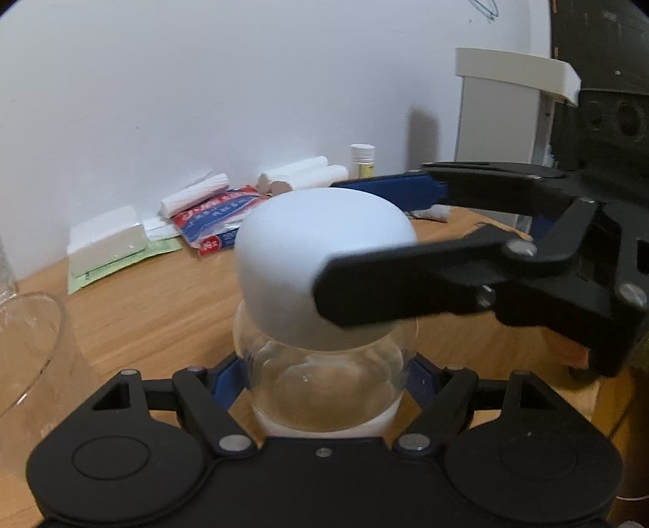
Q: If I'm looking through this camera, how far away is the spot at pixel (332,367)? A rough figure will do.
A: Roughly 107 millimetres from the viewpoint.
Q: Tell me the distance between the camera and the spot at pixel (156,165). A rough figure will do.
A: 397 millimetres, roughly.
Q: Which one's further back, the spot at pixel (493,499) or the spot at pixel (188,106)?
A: the spot at pixel (188,106)
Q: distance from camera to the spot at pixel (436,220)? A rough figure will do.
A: It's 410 millimetres away.
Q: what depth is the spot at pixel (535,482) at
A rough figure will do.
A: 39 millimetres or so.
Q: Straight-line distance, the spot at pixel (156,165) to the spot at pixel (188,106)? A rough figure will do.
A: Straight line: 98 millimetres.
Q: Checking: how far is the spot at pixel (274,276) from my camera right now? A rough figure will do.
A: It's about 98 millimetres away.
